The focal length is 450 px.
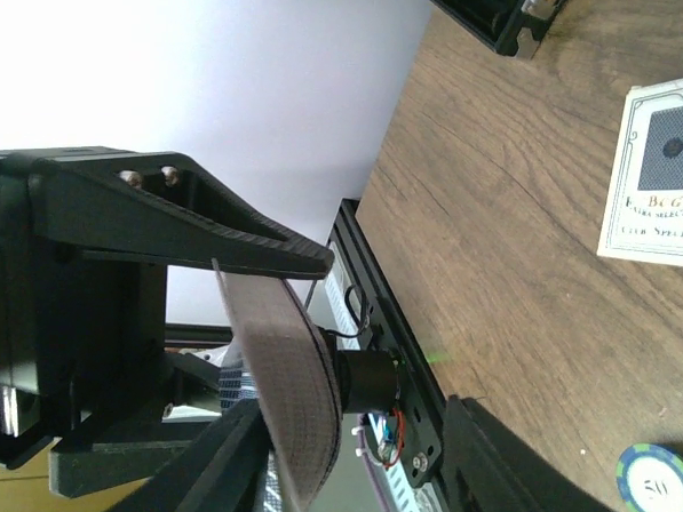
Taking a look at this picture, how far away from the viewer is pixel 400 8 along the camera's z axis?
52.3cm

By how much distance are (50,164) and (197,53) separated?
445 millimetres

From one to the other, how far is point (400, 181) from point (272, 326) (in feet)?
1.408

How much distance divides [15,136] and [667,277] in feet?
2.053

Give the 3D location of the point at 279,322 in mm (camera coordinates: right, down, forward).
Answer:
(-14, 15, 101)

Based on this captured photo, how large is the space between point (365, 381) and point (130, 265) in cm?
30.2

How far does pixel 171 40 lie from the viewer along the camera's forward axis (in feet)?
1.601

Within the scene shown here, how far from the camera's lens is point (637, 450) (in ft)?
0.710

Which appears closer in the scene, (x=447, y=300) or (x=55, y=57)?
(x=447, y=300)

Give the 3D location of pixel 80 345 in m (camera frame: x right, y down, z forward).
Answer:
(-0.085, 0.029, 0.145)

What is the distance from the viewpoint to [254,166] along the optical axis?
0.605 meters

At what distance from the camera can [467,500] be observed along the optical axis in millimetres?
79

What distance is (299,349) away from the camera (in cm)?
9.9

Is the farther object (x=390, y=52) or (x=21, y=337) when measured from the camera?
(x=390, y=52)

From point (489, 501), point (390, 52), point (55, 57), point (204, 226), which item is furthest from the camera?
point (390, 52)

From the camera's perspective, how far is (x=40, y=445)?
147 millimetres

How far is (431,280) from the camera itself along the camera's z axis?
429 millimetres

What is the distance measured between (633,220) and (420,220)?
24.6 cm

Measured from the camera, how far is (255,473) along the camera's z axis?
0.279ft

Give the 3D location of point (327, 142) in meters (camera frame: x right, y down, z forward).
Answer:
(-0.018, -0.154, 0.609)

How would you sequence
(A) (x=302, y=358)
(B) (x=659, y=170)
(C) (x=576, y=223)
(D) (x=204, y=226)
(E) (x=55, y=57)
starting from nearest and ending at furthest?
1. (A) (x=302, y=358)
2. (D) (x=204, y=226)
3. (B) (x=659, y=170)
4. (C) (x=576, y=223)
5. (E) (x=55, y=57)

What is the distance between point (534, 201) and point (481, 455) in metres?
0.284

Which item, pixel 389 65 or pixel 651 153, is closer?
pixel 651 153
